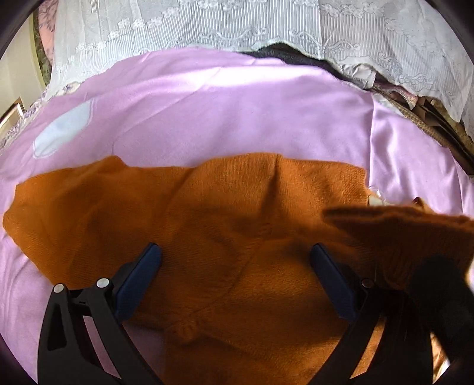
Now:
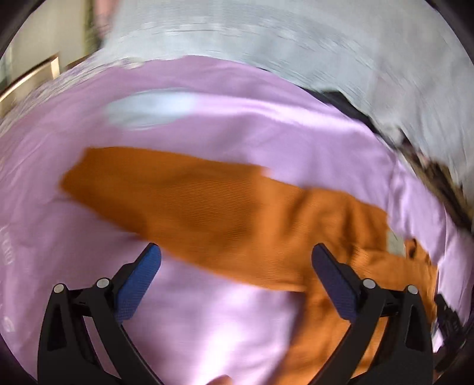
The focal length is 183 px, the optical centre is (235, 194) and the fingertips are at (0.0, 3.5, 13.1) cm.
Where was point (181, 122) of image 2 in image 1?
[80, 133]
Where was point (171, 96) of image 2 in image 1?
[78, 109]
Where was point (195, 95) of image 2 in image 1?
[97, 98]
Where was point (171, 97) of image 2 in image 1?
[78, 110]
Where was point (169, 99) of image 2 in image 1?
[76, 112]
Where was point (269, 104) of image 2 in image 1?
[178, 77]
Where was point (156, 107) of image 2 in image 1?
[65, 125]
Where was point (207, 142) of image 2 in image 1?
[93, 145]
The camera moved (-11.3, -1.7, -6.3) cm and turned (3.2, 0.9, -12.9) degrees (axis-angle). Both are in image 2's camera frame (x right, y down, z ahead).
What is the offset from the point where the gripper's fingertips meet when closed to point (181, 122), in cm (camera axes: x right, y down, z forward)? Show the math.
In image 1: (80, 133)
Lens distortion: too large to triangulate
Depth by eye ≈ 23.4 cm
Right of the camera ≈ -7.6 cm
Down from the camera ≈ -10.0 cm
From the fingertips = (right, down, depth) - fingertips = (-7.6, -10.0, 23.4) - (0.0, 3.5, 13.1) = (-7.6, -13.5, 10.3) cm
Between the fingers? no
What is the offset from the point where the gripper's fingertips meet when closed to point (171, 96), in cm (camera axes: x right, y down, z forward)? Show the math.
In image 1: (78, 109)
Lens distortion: too large to triangulate
Depth by eye ≈ 24.3 cm
Right of the camera ≈ -10.0 cm
Down from the camera ≈ -15.1 cm
From the fingertips = (right, down, depth) - fingertips = (-10.0, -15.1, 24.3) - (0.0, 3.5, 13.1) = (-10.0, -18.6, 11.2) cm
Between the fingers? no
